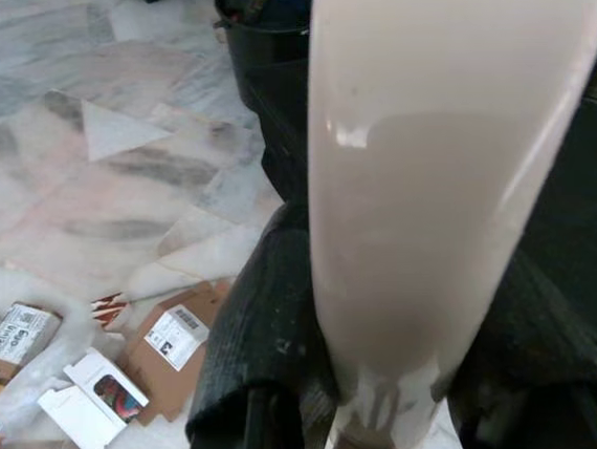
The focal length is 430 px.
the spot at pixel (347, 343) further than 8 cm from cam
a: No
b: Yes
Answer: a
Between the spot at pixel (88, 281) and the spot at pixel (347, 343), how far is it?
a: 152.7 cm
b: 93.3 cm
Answer: b
From this vantage point, how far off is the spot at pixel (407, 423)?
a: 1.9 cm
b: 3.7 cm
c: 1.0 cm
d: 7.3 cm
Answer: d
Who is nearer to the camera, the spot at pixel (399, 417) or the spot at pixel (229, 238)?
a: the spot at pixel (229, 238)
b: the spot at pixel (399, 417)
Answer: b
So is the spot at pixel (90, 319) further from the camera than 200 cm, would you say?
a: No
b: Yes
Answer: a
